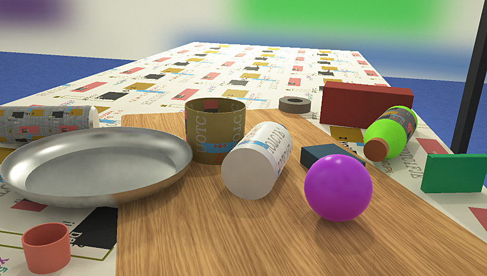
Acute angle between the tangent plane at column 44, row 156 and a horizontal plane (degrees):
31
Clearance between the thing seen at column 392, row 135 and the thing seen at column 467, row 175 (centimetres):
5
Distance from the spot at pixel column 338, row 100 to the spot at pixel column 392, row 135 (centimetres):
18
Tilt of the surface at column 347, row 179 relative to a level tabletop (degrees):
50
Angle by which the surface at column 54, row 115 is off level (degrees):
46
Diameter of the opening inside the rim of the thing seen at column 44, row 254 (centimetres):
3
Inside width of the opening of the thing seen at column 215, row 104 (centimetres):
8
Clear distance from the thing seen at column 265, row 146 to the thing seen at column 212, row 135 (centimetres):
1
